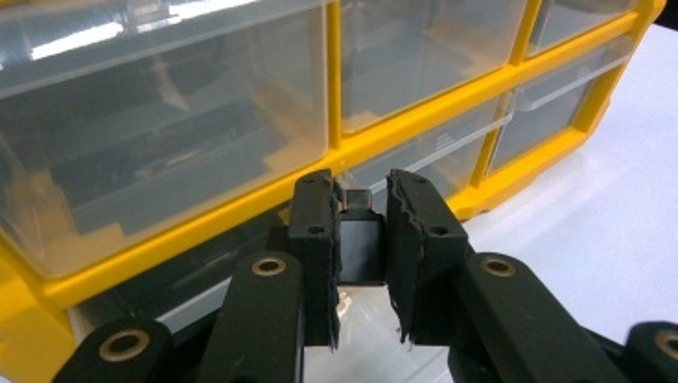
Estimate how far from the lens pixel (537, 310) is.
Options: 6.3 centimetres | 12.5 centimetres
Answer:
6.3 centimetres
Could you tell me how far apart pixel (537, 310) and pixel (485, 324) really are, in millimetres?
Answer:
8 millimetres
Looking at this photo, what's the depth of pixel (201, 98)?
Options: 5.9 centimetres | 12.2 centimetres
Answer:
12.2 centimetres
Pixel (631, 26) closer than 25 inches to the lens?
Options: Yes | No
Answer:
Yes
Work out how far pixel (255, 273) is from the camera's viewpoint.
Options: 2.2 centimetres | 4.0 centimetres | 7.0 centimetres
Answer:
7.0 centimetres
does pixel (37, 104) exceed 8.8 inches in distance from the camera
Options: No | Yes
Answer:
No
